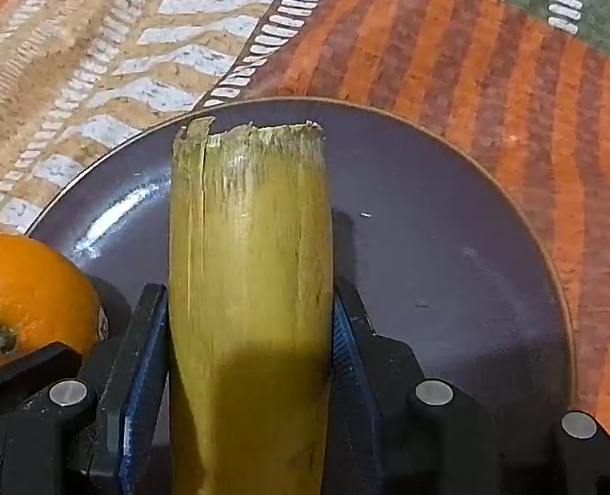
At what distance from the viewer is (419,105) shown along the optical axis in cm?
19.6

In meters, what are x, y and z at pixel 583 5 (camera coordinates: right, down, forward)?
(0.140, -0.110, 0.191)

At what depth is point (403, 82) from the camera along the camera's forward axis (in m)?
0.19

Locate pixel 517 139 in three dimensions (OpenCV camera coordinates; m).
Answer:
(0.088, -0.041, 0.187)

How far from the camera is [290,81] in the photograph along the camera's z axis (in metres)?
0.19

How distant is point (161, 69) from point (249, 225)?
138 millimetres

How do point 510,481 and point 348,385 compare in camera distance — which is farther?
point 348,385

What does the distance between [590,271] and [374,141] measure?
0.286 ft

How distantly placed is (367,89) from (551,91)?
8.8 centimetres

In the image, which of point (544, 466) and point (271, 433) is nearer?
point (544, 466)

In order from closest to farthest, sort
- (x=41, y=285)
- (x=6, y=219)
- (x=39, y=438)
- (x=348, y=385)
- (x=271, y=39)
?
(x=39, y=438) → (x=348, y=385) → (x=41, y=285) → (x=6, y=219) → (x=271, y=39)

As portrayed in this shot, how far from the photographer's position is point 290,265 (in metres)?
0.10

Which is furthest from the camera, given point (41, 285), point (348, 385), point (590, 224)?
point (590, 224)

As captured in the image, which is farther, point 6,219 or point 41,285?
point 6,219

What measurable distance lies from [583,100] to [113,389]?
21.8 centimetres

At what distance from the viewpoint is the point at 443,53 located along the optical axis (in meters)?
0.19

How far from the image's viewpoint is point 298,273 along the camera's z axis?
101mm

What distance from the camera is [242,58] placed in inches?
8.03

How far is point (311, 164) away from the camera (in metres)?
0.11

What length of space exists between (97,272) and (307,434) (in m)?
0.10

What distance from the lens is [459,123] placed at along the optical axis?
0.637 ft

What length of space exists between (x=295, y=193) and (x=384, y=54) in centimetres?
11.5

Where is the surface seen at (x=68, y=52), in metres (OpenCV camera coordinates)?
(-0.123, -0.101, 0.223)
